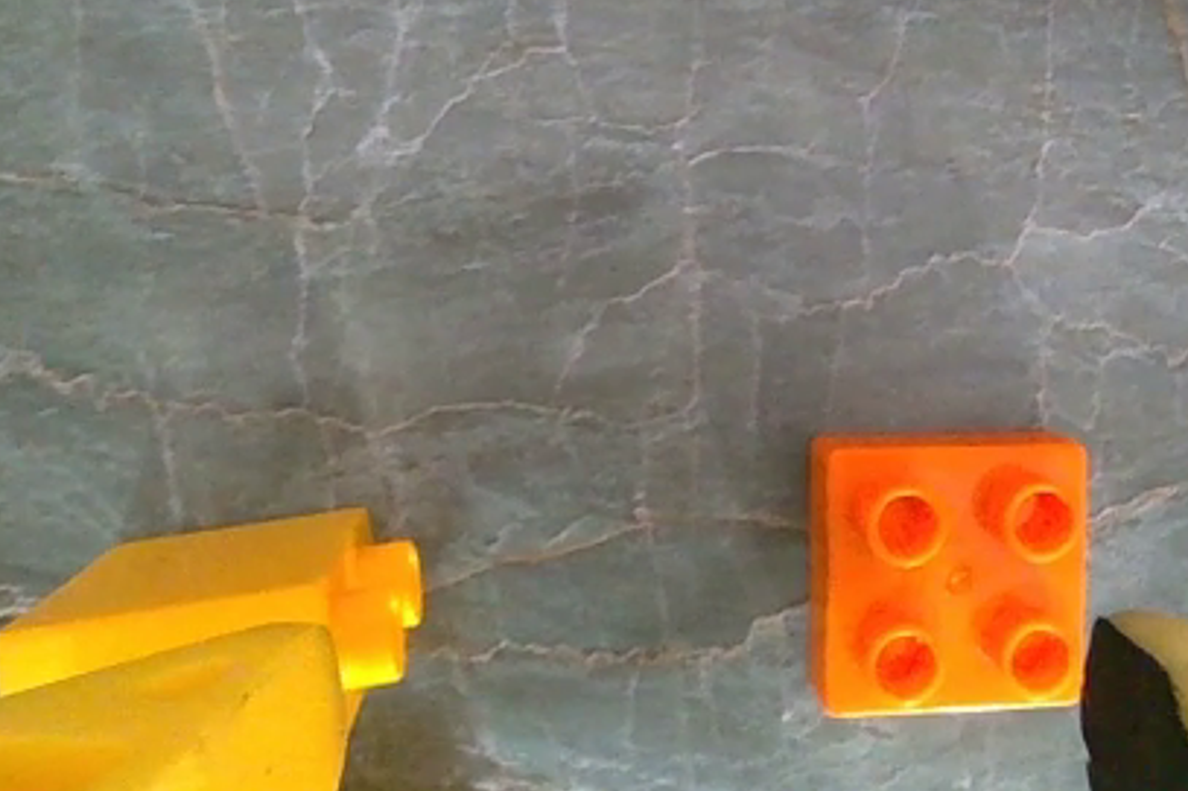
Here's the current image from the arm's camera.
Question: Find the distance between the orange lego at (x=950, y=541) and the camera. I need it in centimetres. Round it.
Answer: 13

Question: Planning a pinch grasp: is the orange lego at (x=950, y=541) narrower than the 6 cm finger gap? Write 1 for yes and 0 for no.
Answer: 1

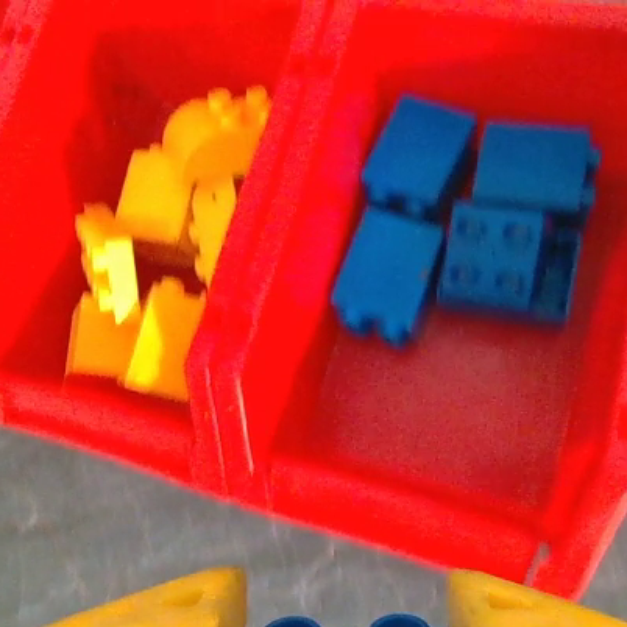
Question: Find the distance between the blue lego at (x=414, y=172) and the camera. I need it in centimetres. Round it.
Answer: 23

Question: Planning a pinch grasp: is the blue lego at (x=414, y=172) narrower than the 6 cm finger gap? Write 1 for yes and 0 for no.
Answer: 1

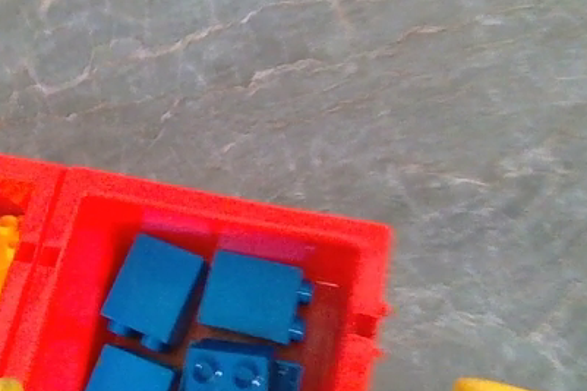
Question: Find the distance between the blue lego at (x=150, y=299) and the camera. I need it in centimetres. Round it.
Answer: 24

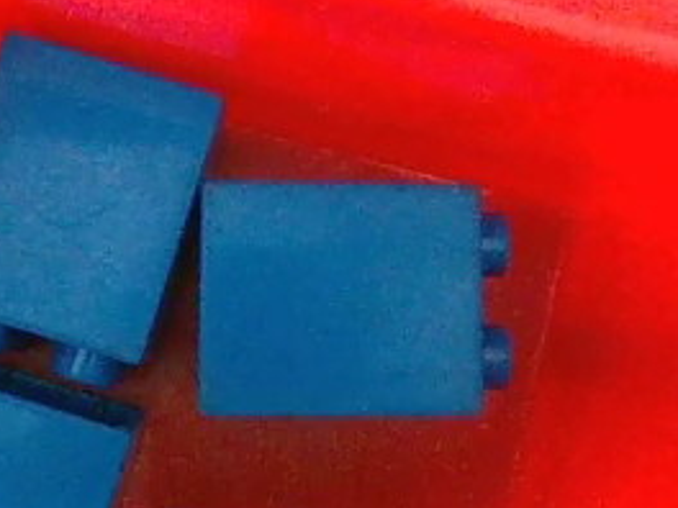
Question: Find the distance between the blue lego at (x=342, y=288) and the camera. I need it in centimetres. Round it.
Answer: 13

